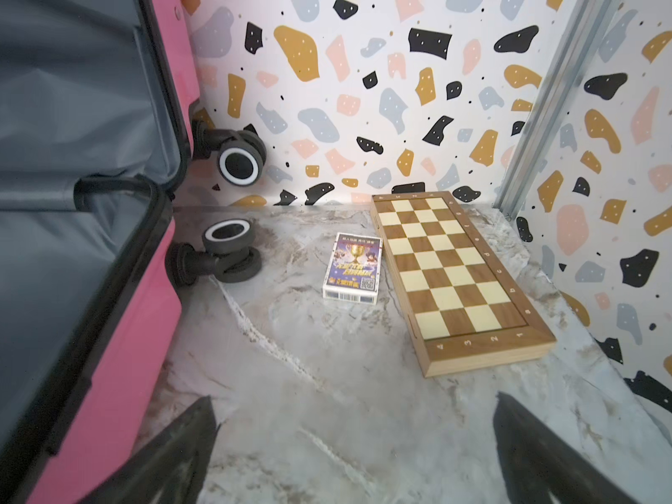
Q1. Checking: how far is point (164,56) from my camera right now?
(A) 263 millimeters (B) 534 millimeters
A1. A

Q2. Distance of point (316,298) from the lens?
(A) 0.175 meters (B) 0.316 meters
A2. B

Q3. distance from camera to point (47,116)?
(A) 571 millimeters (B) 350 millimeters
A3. B

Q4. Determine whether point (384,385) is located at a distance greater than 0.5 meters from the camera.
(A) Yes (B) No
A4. B

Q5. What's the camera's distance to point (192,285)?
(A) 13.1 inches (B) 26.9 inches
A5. A

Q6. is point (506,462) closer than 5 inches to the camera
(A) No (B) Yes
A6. B

